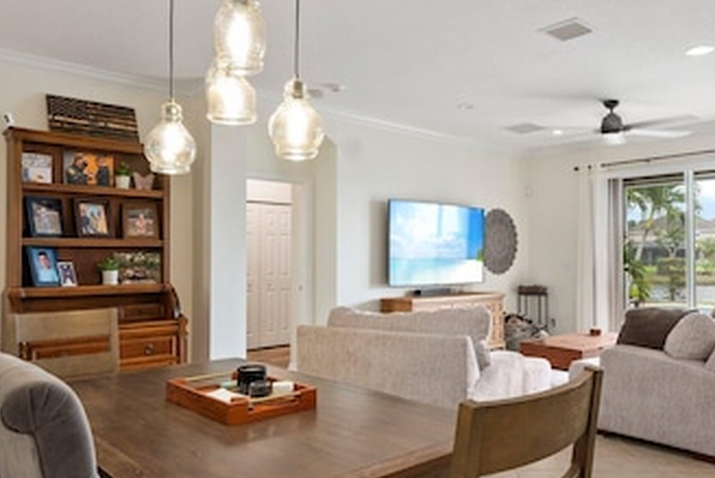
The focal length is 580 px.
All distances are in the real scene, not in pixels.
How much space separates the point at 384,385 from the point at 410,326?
0.39 metres

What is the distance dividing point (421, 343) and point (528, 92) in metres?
2.66

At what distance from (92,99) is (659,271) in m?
6.05

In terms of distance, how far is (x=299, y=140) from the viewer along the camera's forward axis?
2.09 meters

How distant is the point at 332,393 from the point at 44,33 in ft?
10.4

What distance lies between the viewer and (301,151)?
7.06 feet

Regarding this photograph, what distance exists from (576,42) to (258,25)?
8.78ft

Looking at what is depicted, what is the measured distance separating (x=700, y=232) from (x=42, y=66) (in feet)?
21.1

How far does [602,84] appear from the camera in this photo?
4586 millimetres

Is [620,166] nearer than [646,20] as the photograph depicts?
No

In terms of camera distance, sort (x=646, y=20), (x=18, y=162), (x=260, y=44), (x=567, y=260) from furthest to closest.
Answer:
(x=567, y=260)
(x=18, y=162)
(x=646, y=20)
(x=260, y=44)

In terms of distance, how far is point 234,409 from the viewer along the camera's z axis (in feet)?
5.39

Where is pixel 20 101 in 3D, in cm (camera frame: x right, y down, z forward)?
(-233, -96, 427)

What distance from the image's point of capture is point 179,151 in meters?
2.49

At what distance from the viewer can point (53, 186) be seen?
13.6ft

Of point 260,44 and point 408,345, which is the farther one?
point 408,345

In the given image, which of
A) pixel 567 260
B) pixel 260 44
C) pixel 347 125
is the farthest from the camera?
pixel 567 260

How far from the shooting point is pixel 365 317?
376 centimetres

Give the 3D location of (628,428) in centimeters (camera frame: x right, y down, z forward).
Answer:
(175, 121, 358)

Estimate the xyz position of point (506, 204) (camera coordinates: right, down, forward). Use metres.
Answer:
(2.00, -0.46, 7.53)

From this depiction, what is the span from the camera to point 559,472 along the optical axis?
10.5 feet

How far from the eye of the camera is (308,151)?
7.05 ft

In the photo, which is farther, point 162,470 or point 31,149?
point 31,149
